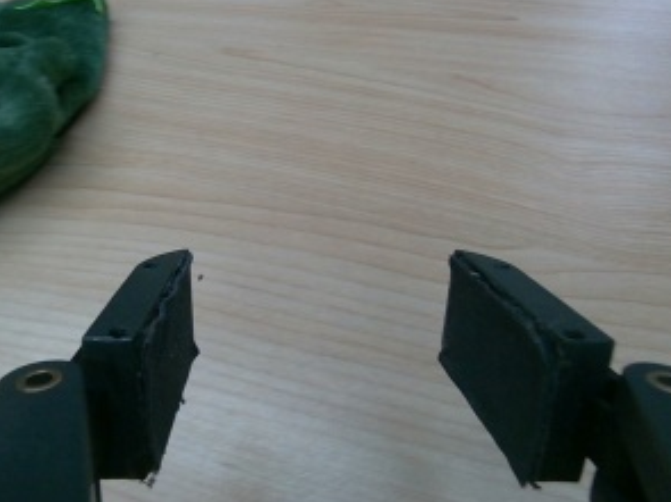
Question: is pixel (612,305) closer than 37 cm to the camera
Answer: yes

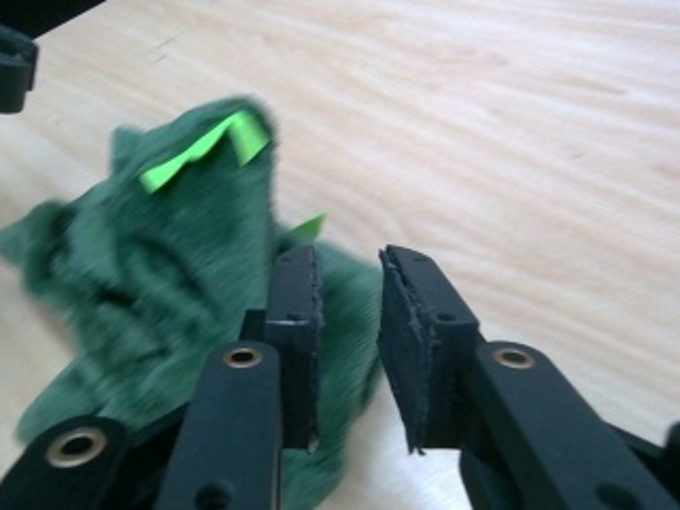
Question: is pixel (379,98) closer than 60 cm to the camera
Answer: yes

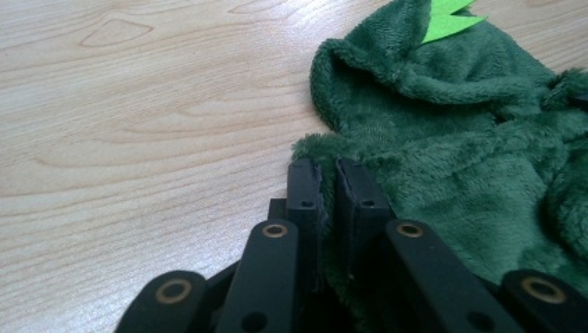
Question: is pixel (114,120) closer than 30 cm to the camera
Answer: yes

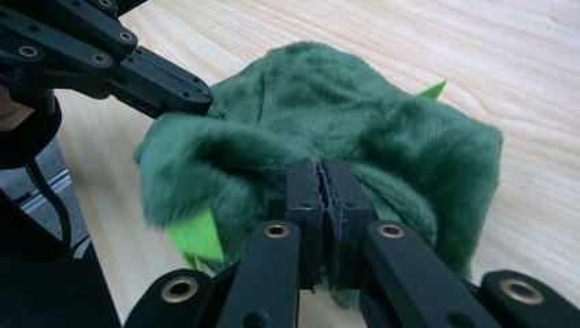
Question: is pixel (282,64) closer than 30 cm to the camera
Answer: yes

